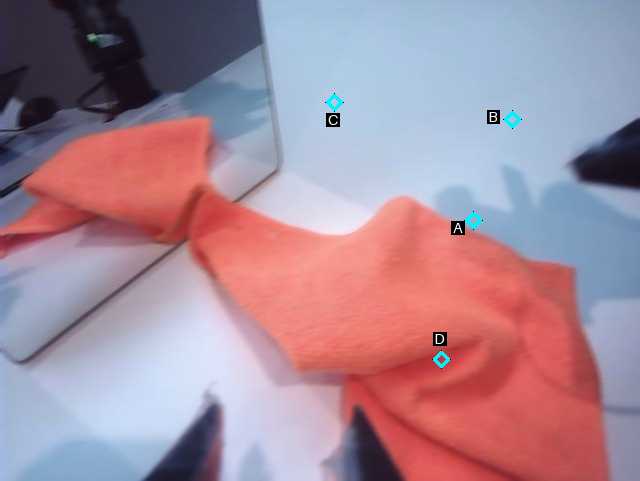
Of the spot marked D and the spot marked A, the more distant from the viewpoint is the spot marked A.
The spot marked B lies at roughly 419 mm from the camera.
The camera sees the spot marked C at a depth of 380 mm.
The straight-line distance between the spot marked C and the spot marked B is 169 mm.
